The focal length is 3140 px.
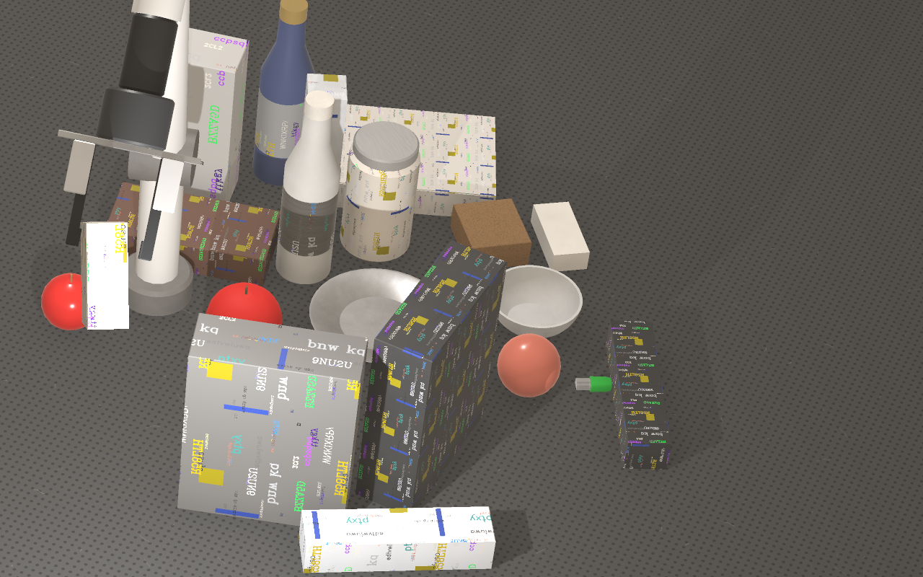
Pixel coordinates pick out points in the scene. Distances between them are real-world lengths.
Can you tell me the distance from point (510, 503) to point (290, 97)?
55.1cm

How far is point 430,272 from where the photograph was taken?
3.12 metres

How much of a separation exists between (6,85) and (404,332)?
782mm

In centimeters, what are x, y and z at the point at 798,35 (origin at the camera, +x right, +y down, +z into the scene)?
(41.3, -30.9, 384.9)

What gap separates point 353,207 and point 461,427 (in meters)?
0.32

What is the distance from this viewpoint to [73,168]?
9.257 ft

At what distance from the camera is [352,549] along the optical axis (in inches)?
120.92

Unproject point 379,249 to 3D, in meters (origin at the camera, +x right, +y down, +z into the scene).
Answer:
(-0.089, -0.043, 3.426)

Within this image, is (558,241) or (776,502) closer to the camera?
(776,502)

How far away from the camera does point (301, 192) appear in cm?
332.4

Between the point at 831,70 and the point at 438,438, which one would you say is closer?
the point at 438,438

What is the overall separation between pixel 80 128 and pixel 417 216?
0.40 meters

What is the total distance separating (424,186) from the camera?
349.8 cm

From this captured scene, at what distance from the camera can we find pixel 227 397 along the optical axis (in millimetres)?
3027

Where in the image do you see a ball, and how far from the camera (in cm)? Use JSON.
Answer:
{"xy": [528, 365], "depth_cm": 326.5}

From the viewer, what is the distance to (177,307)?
3.34 m

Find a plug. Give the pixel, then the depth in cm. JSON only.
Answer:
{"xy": [594, 384], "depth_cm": 331.8}

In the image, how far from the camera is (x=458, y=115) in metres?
3.60

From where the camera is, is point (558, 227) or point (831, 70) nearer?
point (558, 227)
